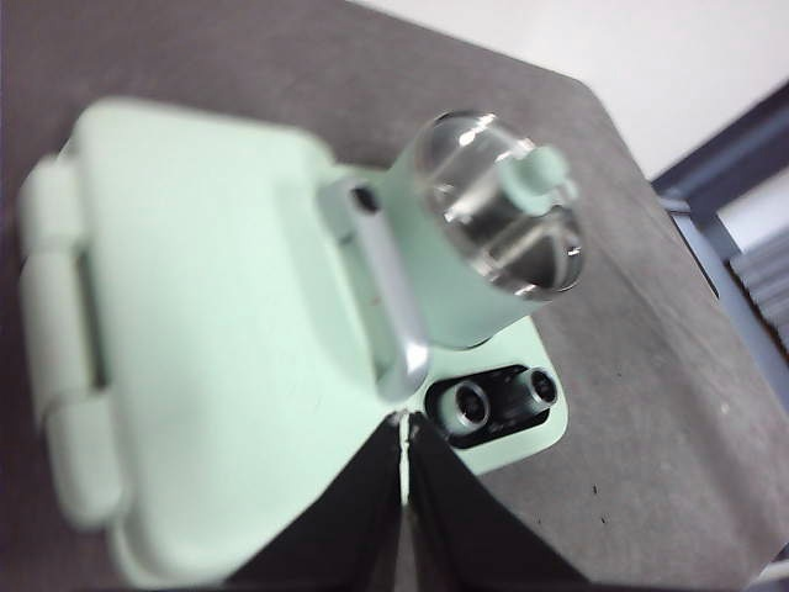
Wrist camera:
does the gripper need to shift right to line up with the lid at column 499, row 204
yes

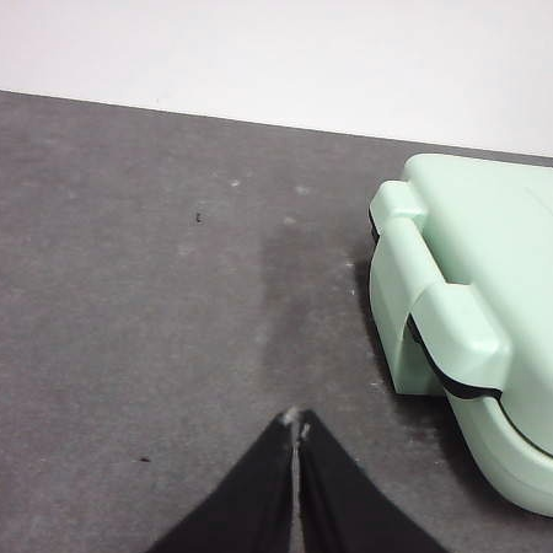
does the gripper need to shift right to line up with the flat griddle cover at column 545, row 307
yes

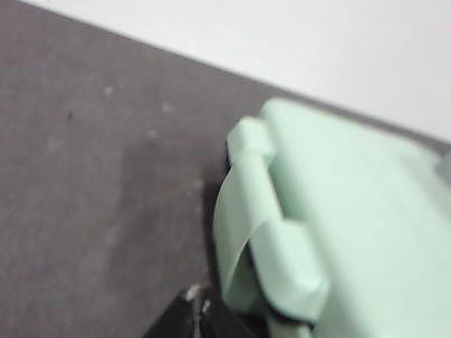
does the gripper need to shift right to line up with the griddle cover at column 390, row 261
yes

